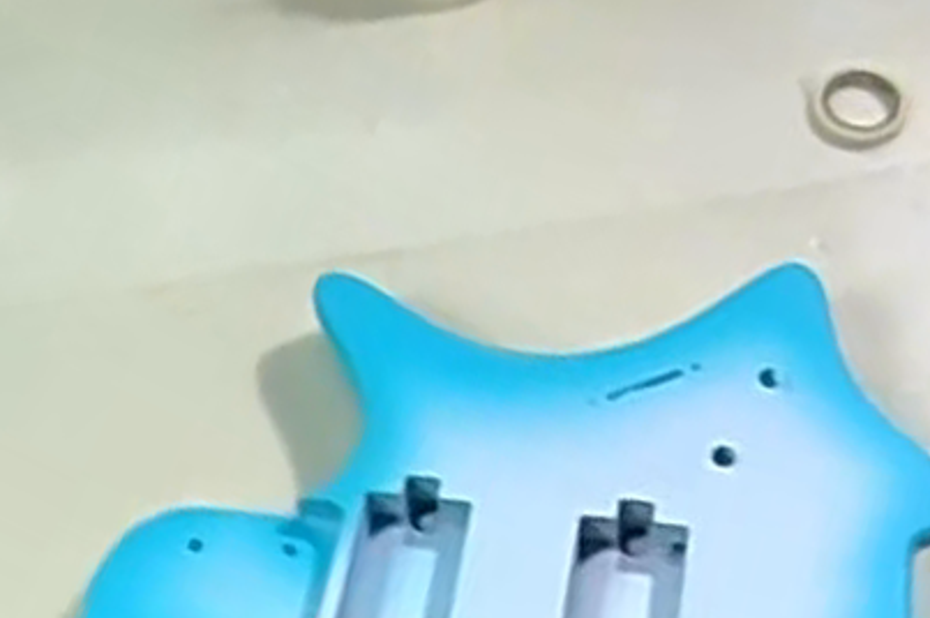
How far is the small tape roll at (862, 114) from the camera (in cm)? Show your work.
Endpoints: (807, 109), (906, 109)
Real size ≈ 4.4 cm
Size in pixels = 906 - 807 = 99 px
Focal length ≈ 1590 px
Distance = focal length * real size / size in pixels = 1590 * 4.4 / 99 = 70.7 cm
